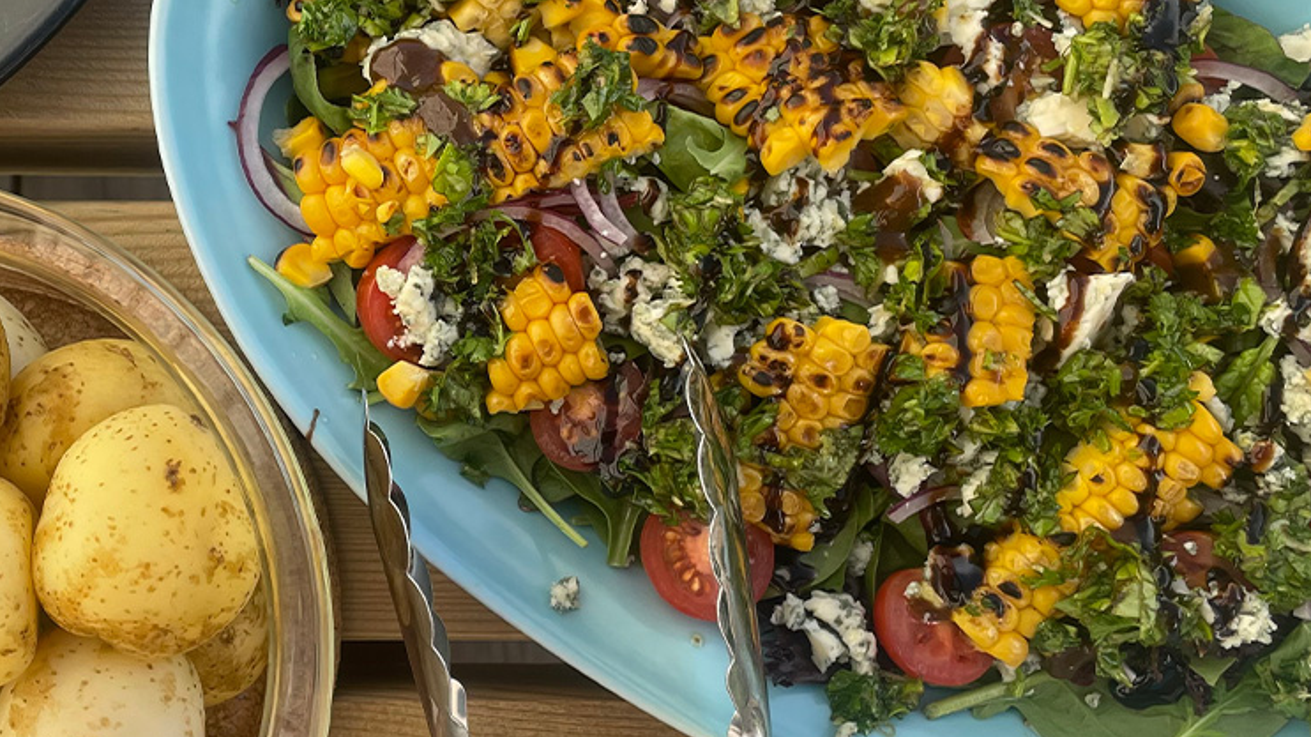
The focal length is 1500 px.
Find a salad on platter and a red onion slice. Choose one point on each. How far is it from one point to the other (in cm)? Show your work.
Salad on platter: at (924, 246), depth ≈ 41.2 cm
Red onion slice: at (253, 147), depth ≈ 40.2 cm
Offset in the image plane ≈ 18.5 cm
Depth offset = 41.2 − 40.2 = 1.0 cm
Distance = √(offset in the image plane² + depth offset²) = √(18.5² + 1.0²) = 18.5 cm
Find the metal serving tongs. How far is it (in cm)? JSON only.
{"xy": [746, 704], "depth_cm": 35.4}
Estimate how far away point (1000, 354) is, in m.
0.39
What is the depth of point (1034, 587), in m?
0.40
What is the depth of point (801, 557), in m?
0.41
